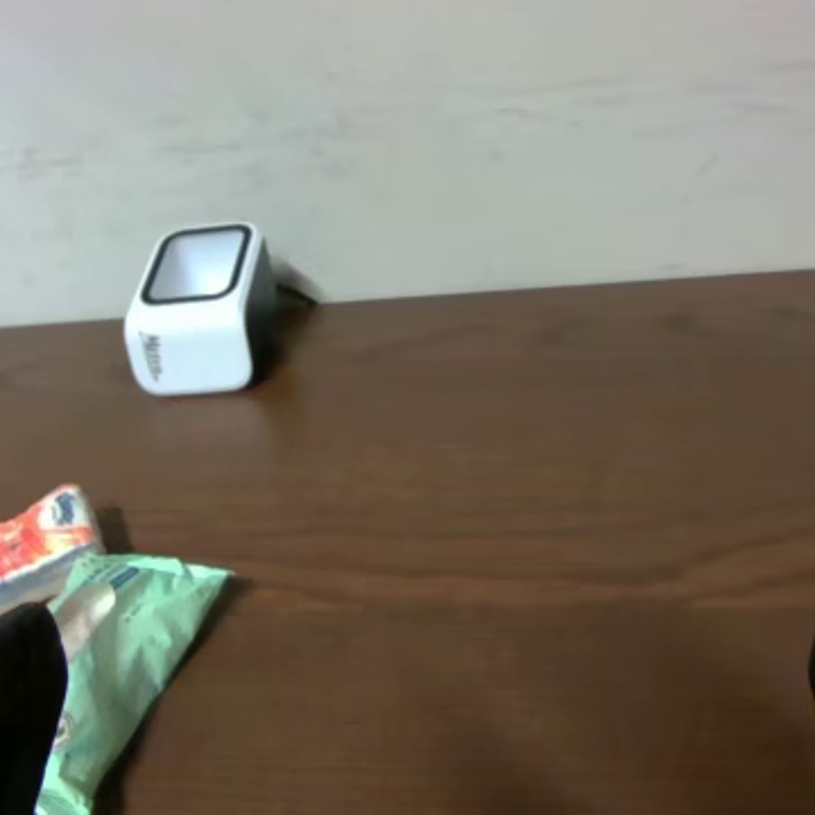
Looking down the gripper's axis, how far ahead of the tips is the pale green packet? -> 0.168 m.
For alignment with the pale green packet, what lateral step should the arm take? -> Left 0.124 m.
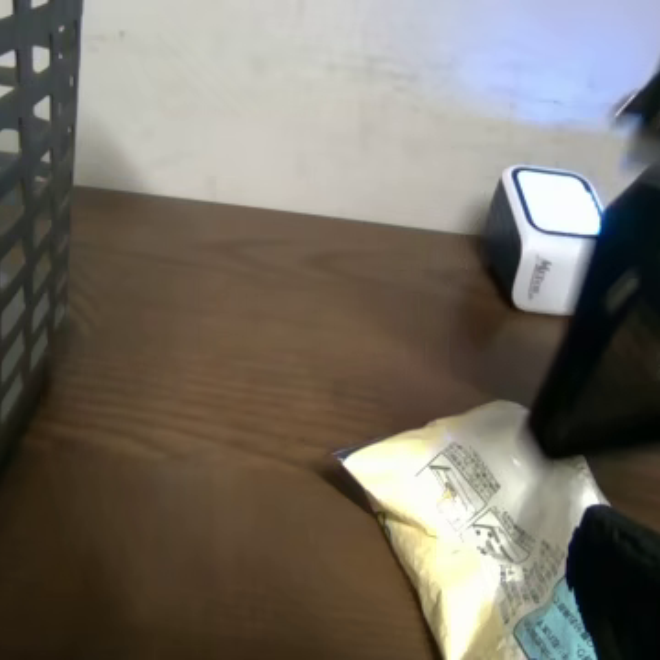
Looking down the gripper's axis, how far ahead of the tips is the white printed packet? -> 0.129 m.
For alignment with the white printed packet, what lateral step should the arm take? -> Right 0.089 m.
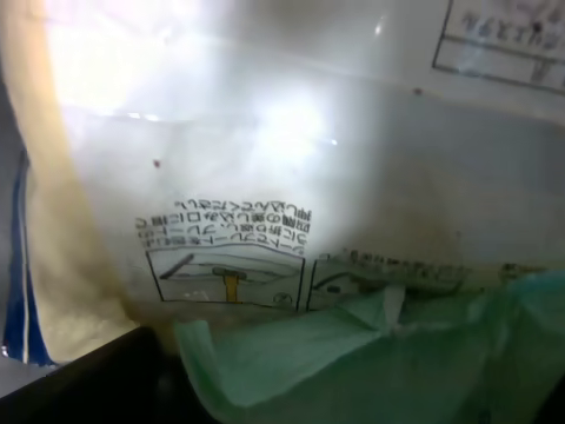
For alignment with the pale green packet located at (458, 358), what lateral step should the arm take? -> Right 0.028 m.
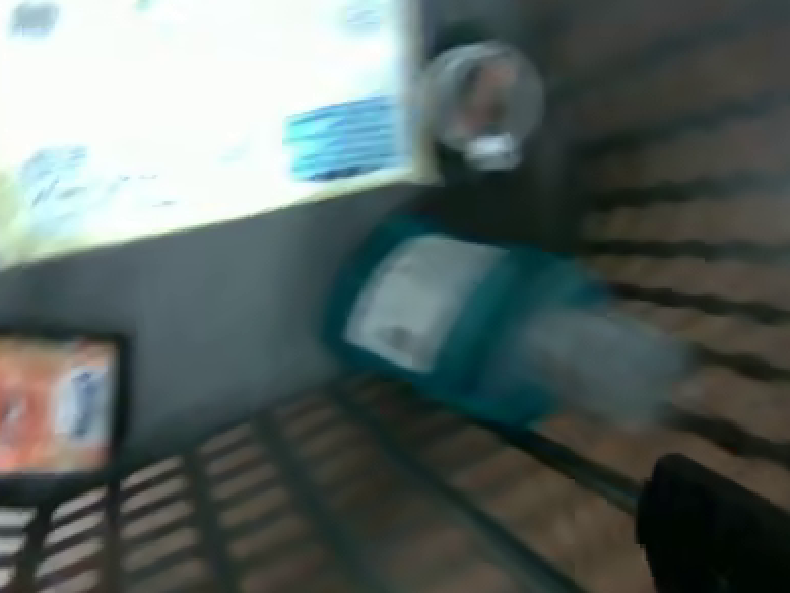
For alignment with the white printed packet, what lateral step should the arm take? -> Left 0.062 m.
